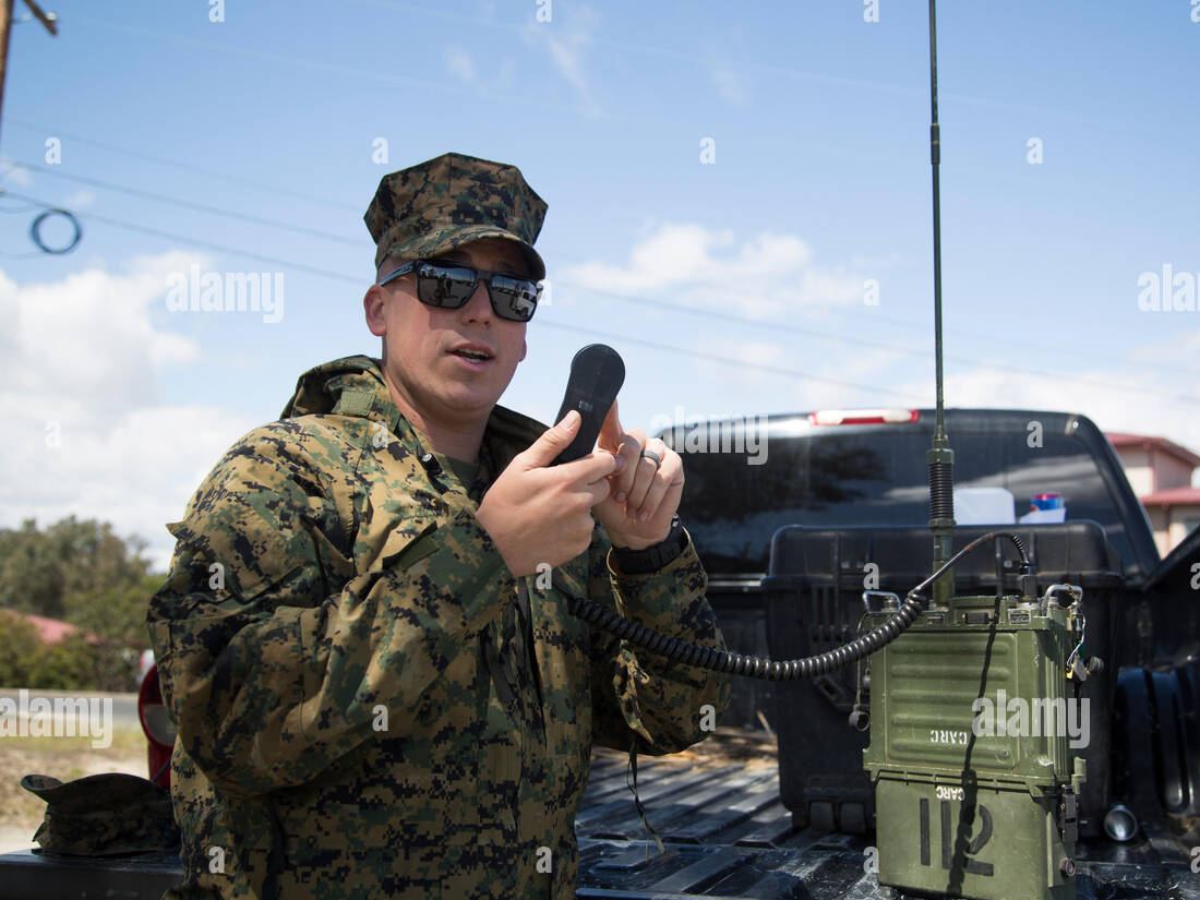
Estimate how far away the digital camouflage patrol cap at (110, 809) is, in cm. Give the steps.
Edge pixels: (32, 838), (178, 836)
Real size: about 36.3 cm
Size in the image = sqrt((178 - 32)^2 + (838 - 836)^2) = 146 px
Focal length: about 1050 px
Distance from the camera = focal length * real size / size in the image = 1050 * 36.3 / 146 = 261.1 cm
